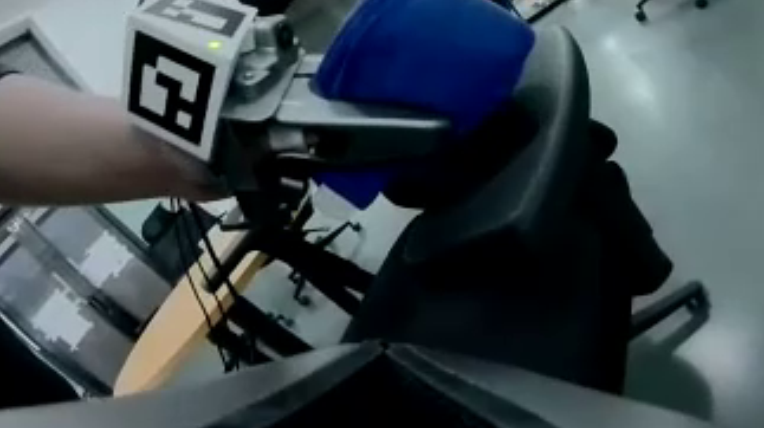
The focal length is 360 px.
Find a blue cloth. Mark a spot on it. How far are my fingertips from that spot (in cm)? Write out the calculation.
Where the fingertips would meet: at (366, 333), depth ≈ 10.7 cm
Blue cloth: at (426, 46), depth ≈ 18.5 cm
Forward = object depth - fingertip depth = 18.5 - 10.7 = 7.8 cm
Right of the fingertips ≈ 2.7 cm
Down from the fingertips ≈ -11.7 cm
Distance = √(forward² + right² + down²) = √(7.8² + 2.7² + (-11.7)²) = 14.3 cm
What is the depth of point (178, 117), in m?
0.179
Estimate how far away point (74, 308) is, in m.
3.014
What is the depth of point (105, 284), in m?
3.345
